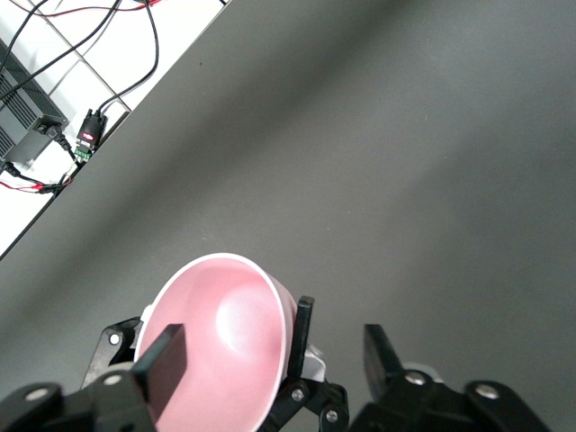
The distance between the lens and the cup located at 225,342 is 8.8 inches.
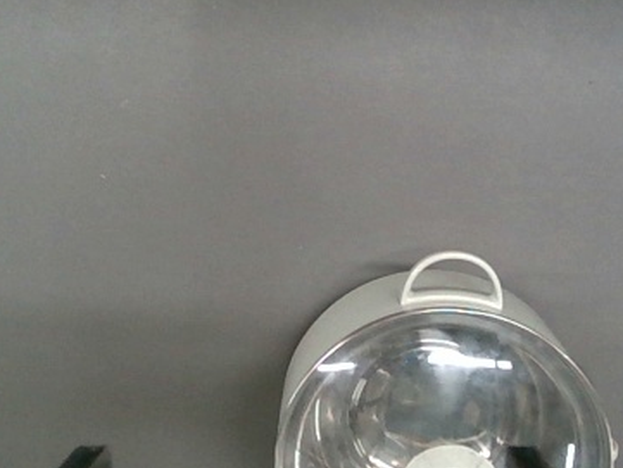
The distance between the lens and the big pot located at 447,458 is 16.6 inches.
